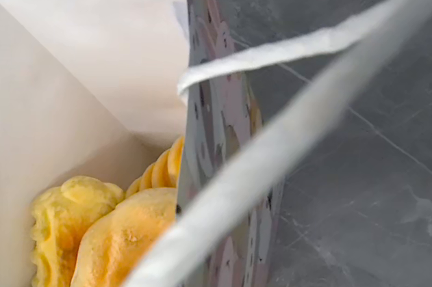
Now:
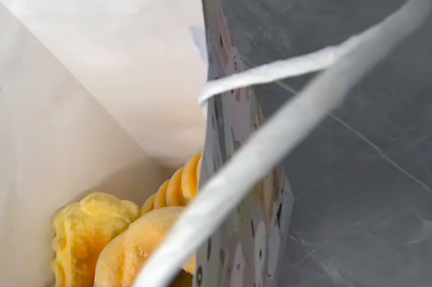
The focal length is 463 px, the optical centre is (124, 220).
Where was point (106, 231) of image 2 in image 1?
[92, 218]
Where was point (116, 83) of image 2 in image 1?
[98, 62]
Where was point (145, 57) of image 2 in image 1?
[128, 34]
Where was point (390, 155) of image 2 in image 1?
[383, 130]
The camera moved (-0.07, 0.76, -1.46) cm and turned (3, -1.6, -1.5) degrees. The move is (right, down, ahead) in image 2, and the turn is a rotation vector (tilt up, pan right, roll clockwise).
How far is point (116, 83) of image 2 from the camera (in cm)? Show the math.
Match in image 1: (98, 62)
Lens distortion: small, but non-square pixels can throw off triangulation
Depth by eye ≈ 27.7 cm
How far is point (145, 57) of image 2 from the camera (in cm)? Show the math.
Match in image 1: (128, 34)
Lens distortion: small, but non-square pixels can throw off triangulation
Depth by eye ≈ 24.0 cm
